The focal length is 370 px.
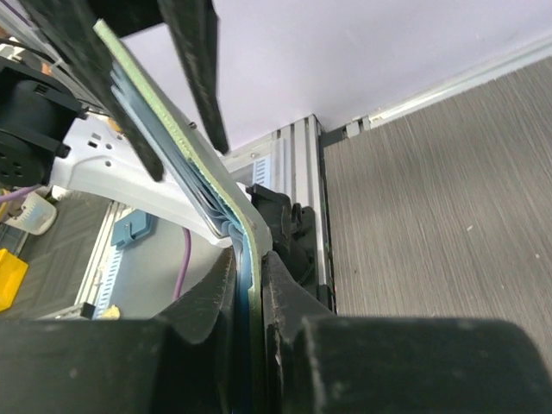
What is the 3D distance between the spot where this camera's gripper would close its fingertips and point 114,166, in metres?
0.239

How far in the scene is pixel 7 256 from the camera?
291.1cm

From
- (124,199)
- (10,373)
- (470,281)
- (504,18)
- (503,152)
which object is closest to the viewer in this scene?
(10,373)

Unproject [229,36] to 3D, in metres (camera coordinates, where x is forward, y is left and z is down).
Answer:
(0.584, 0.073, -0.268)

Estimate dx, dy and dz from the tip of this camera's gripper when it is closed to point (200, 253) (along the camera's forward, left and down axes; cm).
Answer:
(50.5, 12.3, 6.2)

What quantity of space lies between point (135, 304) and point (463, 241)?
54.6 centimetres

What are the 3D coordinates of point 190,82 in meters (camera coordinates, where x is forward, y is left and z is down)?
(0.140, 0.033, -0.047)

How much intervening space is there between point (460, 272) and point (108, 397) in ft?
1.439

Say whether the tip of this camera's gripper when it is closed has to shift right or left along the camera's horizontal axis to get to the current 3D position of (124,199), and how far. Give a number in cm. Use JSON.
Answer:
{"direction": "left", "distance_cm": 13.8}

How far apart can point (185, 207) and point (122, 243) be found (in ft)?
1.564

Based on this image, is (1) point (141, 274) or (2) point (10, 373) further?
(1) point (141, 274)

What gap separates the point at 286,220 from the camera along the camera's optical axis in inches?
17.35

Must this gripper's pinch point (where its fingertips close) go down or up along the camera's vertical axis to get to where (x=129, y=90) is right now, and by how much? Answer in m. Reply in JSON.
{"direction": "up", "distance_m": 0.058}

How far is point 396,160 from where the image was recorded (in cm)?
54.0

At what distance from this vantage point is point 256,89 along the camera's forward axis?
2.174 feet

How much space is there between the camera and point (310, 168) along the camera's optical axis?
24.52 inches

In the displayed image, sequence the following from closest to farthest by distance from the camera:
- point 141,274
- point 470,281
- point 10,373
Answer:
point 10,373 → point 470,281 → point 141,274

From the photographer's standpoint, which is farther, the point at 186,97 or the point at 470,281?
the point at 186,97

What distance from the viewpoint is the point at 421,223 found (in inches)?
18.34

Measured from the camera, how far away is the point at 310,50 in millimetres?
601

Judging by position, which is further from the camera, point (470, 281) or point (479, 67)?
point (479, 67)

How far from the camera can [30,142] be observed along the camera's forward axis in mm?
298

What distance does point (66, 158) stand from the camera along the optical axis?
319 mm

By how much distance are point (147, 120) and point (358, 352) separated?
4.20 inches

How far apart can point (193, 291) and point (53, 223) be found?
3706 mm

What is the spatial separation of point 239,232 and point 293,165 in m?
0.543

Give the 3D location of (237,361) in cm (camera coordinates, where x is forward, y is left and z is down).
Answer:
(9.0, 0.9, 3.8)
